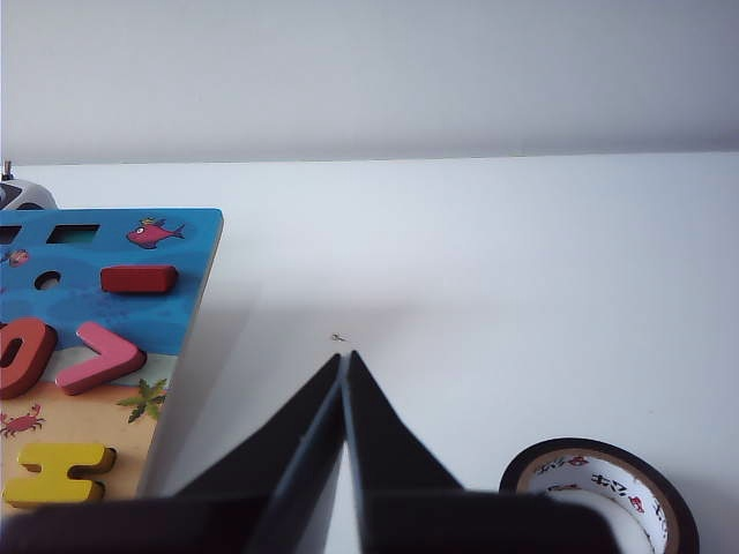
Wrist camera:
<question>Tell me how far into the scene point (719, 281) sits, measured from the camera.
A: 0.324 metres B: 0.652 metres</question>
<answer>A: 0.324 metres</answer>
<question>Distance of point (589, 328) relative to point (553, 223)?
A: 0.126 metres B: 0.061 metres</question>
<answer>A: 0.126 metres</answer>
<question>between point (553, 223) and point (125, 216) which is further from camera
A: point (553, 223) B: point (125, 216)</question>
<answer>A: point (553, 223)</answer>
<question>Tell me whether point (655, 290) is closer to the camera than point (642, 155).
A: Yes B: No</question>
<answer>A: Yes</answer>
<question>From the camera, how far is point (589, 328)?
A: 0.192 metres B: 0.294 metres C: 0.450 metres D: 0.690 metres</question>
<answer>B: 0.294 metres</answer>
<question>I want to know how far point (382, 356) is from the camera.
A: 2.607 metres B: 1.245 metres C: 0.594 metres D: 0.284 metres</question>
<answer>D: 0.284 metres</answer>
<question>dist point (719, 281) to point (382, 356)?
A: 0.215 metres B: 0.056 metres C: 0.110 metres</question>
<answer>A: 0.215 metres</answer>
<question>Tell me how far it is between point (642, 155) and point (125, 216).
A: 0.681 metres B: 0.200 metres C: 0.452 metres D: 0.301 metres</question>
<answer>C: 0.452 metres</answer>
